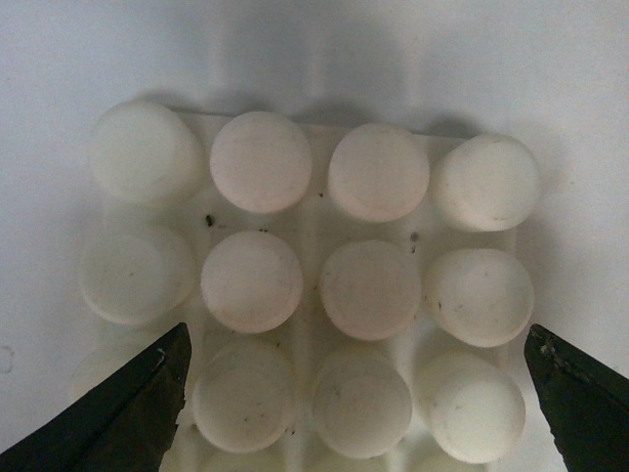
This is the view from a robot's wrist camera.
Prompt: How much extra depth does the spot at pixel (316, 326) have over the spot at pixel (606, 380)? No need to be exact.
Response: Roughly 4 cm

Prompt: How much extra depth does the spot at pixel (438, 135) have over the spot at pixel (112, 240)? No need to be exact.
Response: Roughly 4 cm

Prompt: How much extra depth does the spot at pixel (83, 93) have over the spot at pixel (607, 411)? No need to be exact.
Response: Roughly 6 cm

Prompt: What's the 3D distance the spot at pixel (606, 380) to the spot at pixel (83, 93)? No need to be exact.
Response: Roughly 16 cm

Prompt: How far back from the lens is the spot at pixel (441, 105)? No need to be exact.
Response: Roughly 14 cm

